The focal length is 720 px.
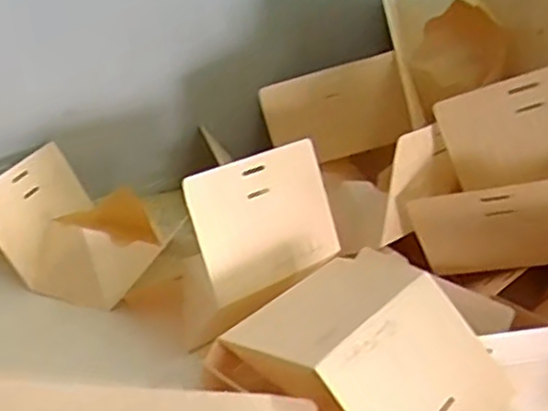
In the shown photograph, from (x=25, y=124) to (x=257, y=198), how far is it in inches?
16.63

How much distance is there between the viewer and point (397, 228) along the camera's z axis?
1.877 feet

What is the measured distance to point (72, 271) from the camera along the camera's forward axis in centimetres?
58.6

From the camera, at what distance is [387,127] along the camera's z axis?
0.648 meters

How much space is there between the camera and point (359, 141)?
25.99 inches

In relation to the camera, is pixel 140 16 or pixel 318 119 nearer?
pixel 318 119

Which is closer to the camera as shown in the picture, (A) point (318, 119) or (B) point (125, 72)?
(A) point (318, 119)

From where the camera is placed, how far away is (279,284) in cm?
53.9

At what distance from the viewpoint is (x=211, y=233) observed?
0.494 metres

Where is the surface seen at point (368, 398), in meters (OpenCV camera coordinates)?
(0.051, 0.105, 0.393)

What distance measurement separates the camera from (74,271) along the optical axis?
58.6 centimetres

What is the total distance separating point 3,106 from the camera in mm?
853

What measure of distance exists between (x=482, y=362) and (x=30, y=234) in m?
0.386

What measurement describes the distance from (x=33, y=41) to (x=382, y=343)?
25.34 inches

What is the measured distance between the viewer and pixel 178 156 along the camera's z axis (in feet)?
2.531

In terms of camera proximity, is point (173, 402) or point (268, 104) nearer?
point (173, 402)

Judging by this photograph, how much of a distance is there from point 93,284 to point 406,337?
27.5 centimetres

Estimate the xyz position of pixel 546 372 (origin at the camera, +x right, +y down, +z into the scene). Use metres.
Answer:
(0.177, 0.109, 0.476)

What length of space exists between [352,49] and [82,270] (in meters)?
0.400

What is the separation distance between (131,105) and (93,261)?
24.9cm

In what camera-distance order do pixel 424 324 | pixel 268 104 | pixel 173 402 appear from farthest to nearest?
pixel 268 104 → pixel 424 324 → pixel 173 402

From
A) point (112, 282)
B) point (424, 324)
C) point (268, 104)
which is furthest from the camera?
point (268, 104)

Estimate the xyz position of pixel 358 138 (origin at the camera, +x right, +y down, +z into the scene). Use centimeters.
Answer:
(7.7, -6.1, 66.0)
